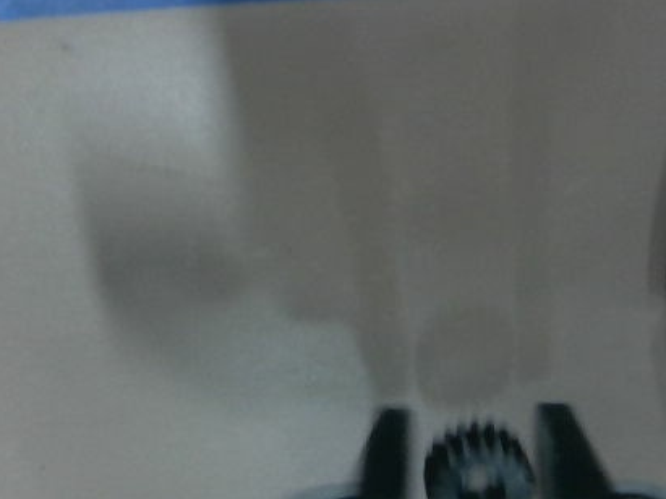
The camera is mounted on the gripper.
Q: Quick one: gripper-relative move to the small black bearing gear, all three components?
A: Right: 0.2 cm; down: 0.5 cm; back: 0.3 cm
